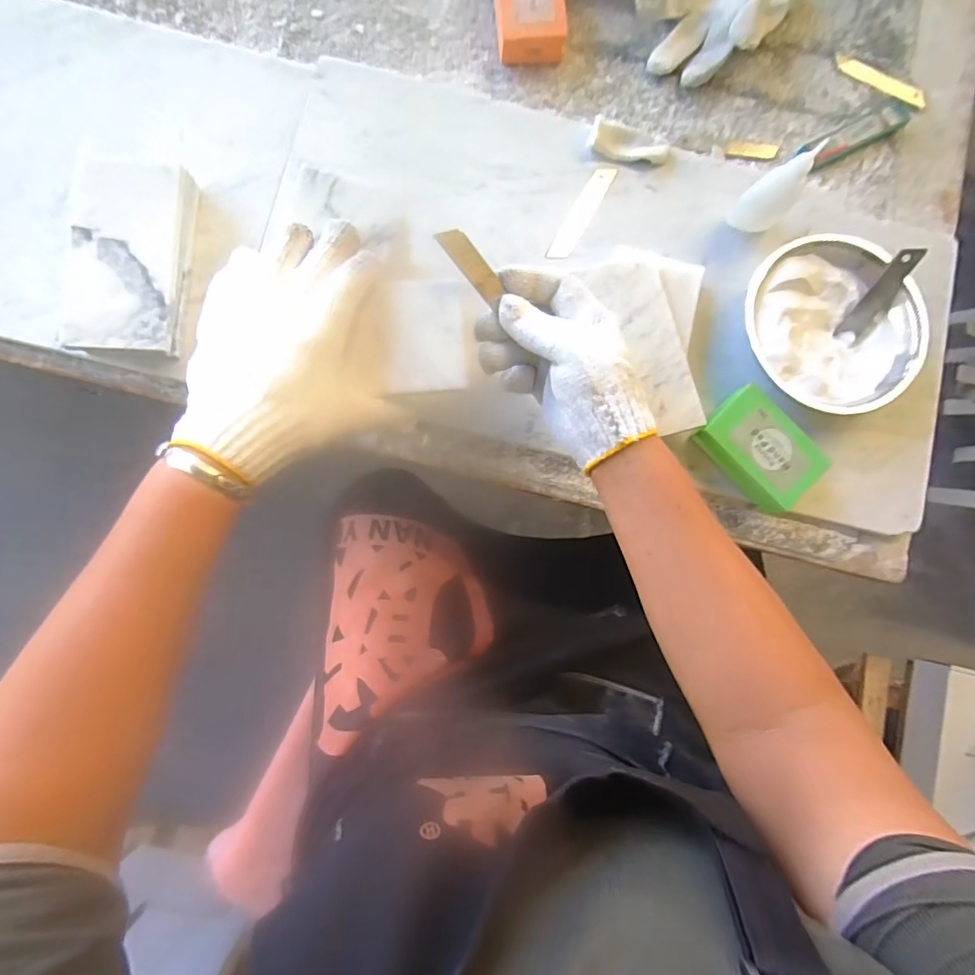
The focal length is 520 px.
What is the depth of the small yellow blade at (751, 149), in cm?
48.7
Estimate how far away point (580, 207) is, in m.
0.458
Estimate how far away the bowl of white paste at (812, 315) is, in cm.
44.3
